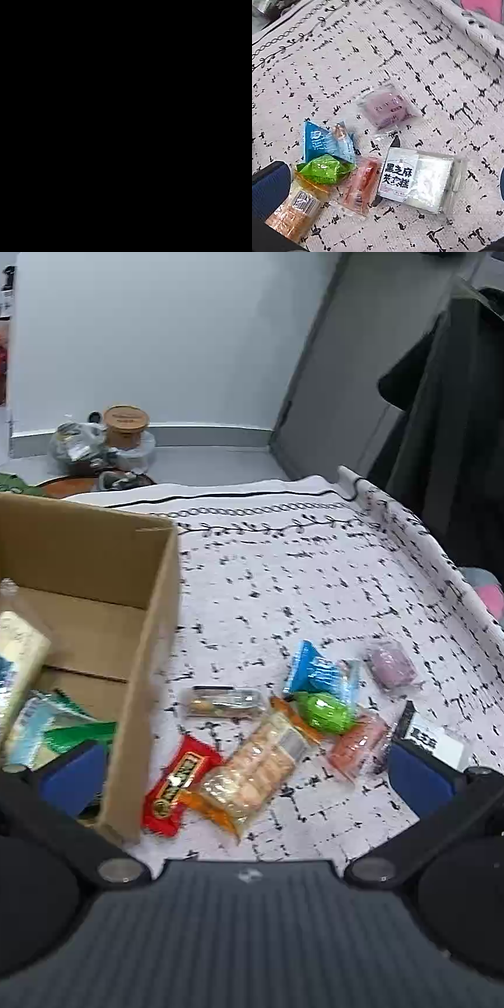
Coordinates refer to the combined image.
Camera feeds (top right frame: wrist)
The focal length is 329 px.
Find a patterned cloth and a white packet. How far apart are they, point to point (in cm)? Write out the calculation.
Patterned cloth: pixel (366, 41), depth ≈ 41.4 cm
White packet: pixel (414, 178), depth ≈ 28.0 cm
Gap across the image ≈ 14.8 cm
Depth gap = 41.4 - 28.0 = 13.4 cm
Total distance = √(gap across the image² + depth gap²) = √(14.8² + 13.4²) = 20.0 cm
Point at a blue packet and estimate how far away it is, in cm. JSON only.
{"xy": [322, 140], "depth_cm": 32.8}
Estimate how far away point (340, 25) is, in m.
0.443
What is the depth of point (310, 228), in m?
0.310
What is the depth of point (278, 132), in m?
0.386
